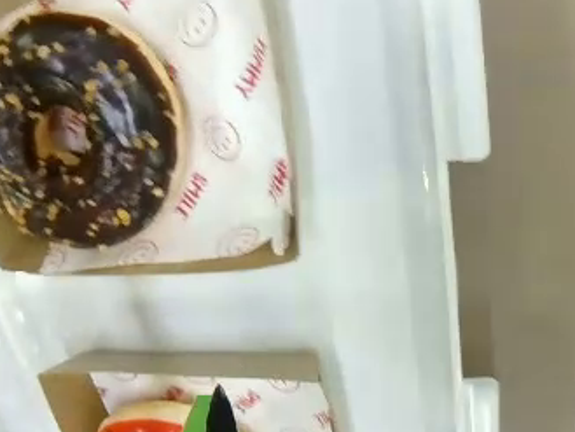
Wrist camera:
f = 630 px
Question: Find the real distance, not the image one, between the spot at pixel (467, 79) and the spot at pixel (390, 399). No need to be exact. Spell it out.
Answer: Sixteen centimetres

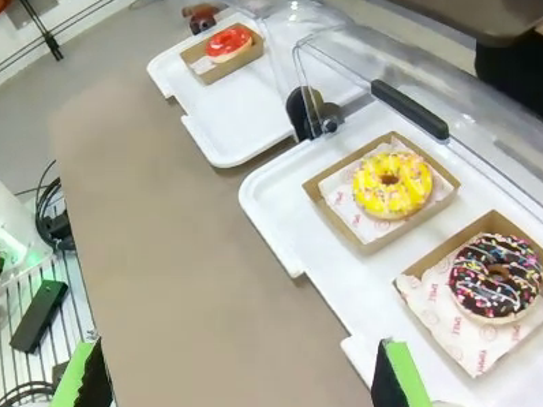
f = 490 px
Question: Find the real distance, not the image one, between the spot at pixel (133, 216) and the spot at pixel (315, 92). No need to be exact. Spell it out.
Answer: Thirty-two centimetres

